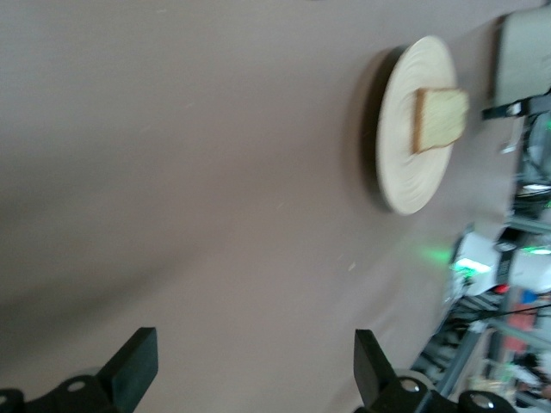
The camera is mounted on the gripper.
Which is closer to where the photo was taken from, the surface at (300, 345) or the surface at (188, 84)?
surface at (188, 84)

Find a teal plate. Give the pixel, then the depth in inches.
no teal plate in view

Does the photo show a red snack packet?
no

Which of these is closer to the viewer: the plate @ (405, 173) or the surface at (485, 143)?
plate @ (405, 173)

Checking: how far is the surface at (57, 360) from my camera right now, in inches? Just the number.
10.4

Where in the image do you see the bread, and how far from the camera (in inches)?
(441, 118), 23.9 inches

